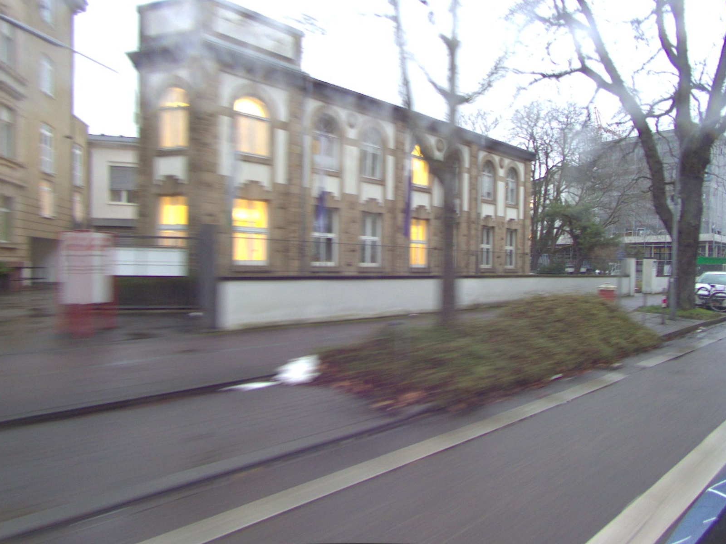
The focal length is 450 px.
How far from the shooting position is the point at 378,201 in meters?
19.3

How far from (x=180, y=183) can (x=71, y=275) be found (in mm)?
7346

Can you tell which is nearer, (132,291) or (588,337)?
(588,337)

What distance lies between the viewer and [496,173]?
2519 cm

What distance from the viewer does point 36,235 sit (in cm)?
2246

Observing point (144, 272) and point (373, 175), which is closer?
point (144, 272)

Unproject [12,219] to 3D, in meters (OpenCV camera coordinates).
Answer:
(-15.98, -2.31, 20.44)

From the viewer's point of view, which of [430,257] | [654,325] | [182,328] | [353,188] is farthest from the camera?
[430,257]

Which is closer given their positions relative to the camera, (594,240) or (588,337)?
(588,337)

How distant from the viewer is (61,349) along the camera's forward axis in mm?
6776

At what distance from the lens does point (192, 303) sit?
11.3 metres

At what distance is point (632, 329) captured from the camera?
9.35 metres

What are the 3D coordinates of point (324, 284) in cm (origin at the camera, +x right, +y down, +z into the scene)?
(-87, 26, 1014)

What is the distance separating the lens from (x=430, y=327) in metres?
6.94

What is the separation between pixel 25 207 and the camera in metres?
21.3

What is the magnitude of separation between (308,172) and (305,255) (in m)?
3.02

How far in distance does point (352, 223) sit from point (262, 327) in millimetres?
10017

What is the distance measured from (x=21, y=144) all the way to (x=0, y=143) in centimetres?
148

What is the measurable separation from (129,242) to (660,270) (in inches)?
1009

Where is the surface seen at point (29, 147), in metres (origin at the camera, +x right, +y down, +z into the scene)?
(-16.17, -5.81, 21.70)

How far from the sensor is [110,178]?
97.1ft

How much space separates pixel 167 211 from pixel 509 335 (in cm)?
1280

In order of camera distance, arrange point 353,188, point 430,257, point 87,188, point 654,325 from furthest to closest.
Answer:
point 87,188 > point 430,257 > point 353,188 > point 654,325
